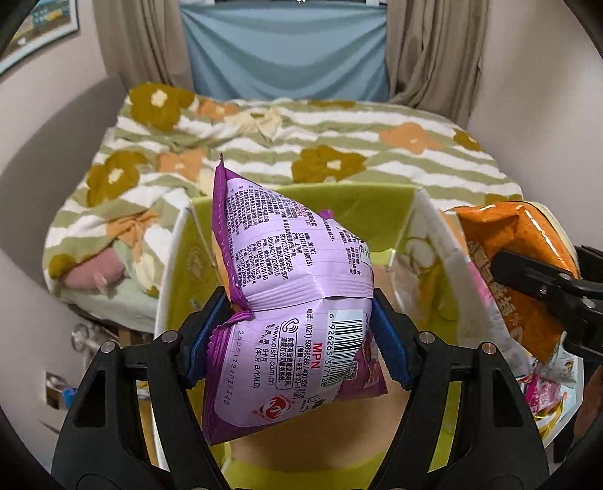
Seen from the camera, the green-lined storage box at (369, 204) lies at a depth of 24.2 cm.
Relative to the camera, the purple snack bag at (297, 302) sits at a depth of 7.7 cm.
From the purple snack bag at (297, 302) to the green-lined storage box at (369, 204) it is 18.9 cm.
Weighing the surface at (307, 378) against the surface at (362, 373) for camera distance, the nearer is the surface at (307, 378).
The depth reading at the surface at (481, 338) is 13.7 cm.
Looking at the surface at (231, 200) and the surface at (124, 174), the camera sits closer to the surface at (231, 200).
